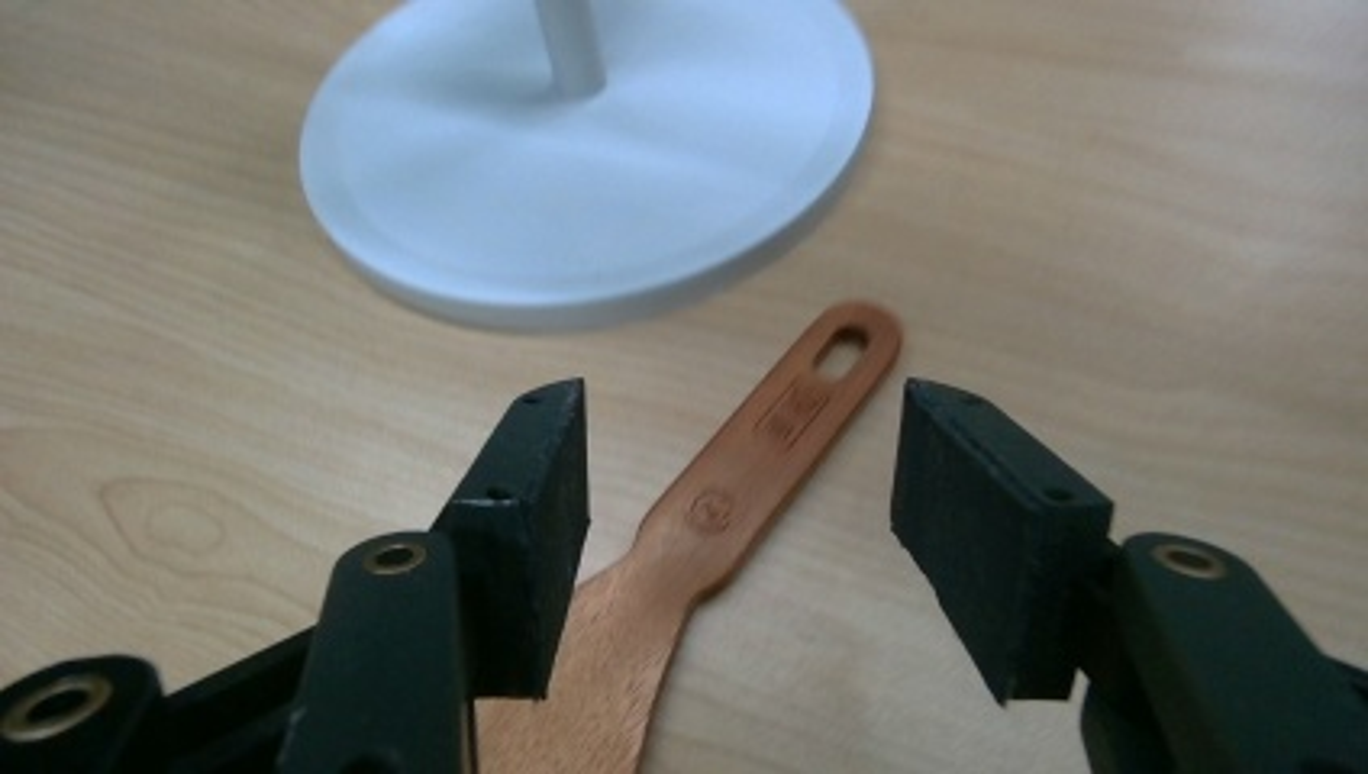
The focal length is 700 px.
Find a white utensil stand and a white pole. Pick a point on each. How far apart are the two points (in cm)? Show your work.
White utensil stand: at (572, 153), depth ≈ 23.7 cm
White pole: at (572, 46), depth ≈ 23.9 cm
Difference in the image plane ≈ 3.7 cm
Depth difference = 23.9 - 23.7 = 0.2 cm
Straight-line distance = √(difference in the image plane² + depth difference²) = √(3.7² + 0.2²) = 3.7 cm
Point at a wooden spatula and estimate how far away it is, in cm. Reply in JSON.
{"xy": [566, 733], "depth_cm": 14.4}
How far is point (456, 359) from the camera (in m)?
0.207
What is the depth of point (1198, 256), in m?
0.204
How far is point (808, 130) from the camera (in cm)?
23.1
